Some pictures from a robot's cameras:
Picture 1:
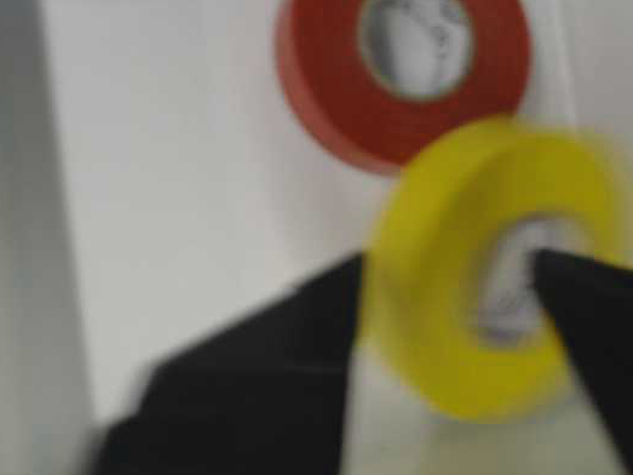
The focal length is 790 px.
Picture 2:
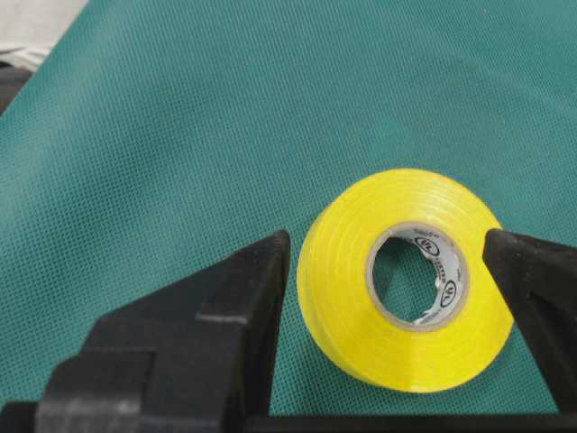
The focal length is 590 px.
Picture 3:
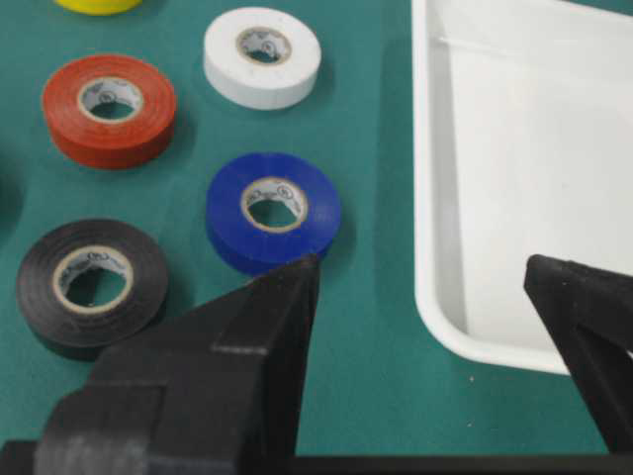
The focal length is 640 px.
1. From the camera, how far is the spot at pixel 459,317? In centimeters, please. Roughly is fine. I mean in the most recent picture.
36
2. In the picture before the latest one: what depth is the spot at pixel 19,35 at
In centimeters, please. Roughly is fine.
24
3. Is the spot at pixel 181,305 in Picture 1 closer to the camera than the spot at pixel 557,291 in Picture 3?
no
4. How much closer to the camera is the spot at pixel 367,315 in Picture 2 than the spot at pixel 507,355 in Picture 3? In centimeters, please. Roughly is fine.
12
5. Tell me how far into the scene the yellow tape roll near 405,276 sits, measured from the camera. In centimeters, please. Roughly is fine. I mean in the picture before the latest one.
21
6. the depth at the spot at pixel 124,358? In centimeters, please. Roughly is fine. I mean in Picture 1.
21
